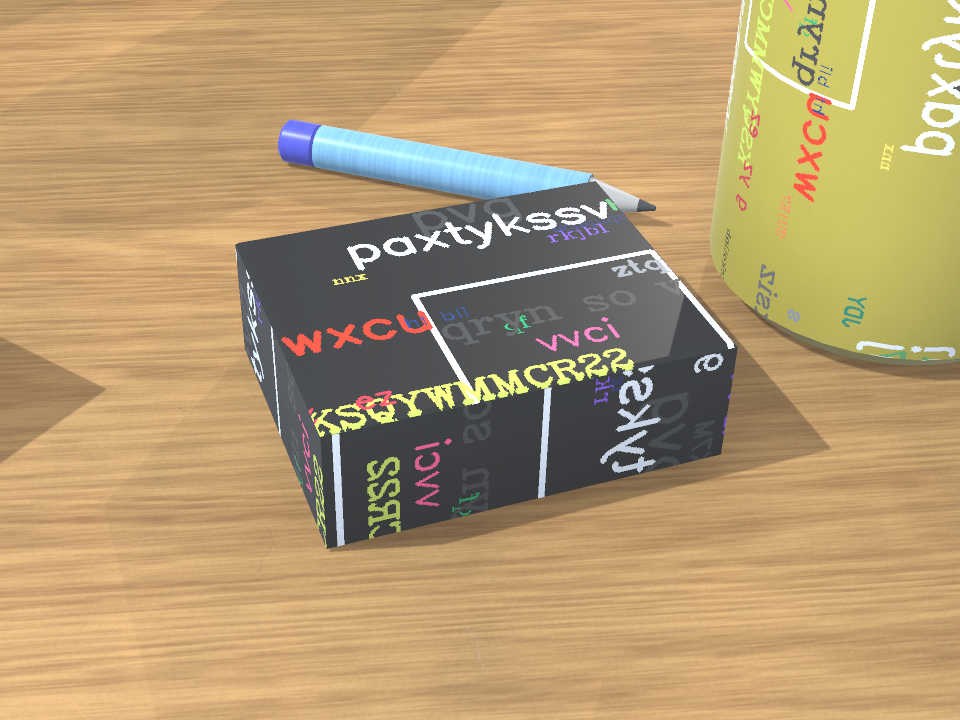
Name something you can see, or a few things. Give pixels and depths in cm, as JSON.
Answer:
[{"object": "box", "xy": [478, 358], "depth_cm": 28.3}]

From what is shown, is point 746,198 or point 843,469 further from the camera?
point 746,198

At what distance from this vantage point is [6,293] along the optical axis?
34.9 cm

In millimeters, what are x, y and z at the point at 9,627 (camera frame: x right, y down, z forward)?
(-85, 48, 264)

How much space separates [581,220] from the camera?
32.4cm

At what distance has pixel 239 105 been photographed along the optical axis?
0.428 m

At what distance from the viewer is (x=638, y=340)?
0.289 m

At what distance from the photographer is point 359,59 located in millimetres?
455

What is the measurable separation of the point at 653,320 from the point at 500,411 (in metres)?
0.040

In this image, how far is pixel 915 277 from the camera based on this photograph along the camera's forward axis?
1.025 feet

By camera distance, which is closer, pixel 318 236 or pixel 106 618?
pixel 106 618

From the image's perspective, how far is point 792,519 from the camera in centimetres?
29.1

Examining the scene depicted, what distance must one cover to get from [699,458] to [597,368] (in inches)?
1.48

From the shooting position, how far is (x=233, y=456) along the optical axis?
303 millimetres

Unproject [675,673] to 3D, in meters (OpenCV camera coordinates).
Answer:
(0.035, 0.056, 0.259)

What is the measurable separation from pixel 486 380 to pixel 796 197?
3.41 inches

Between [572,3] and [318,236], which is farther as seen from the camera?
[572,3]

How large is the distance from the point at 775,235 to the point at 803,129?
0.028 metres
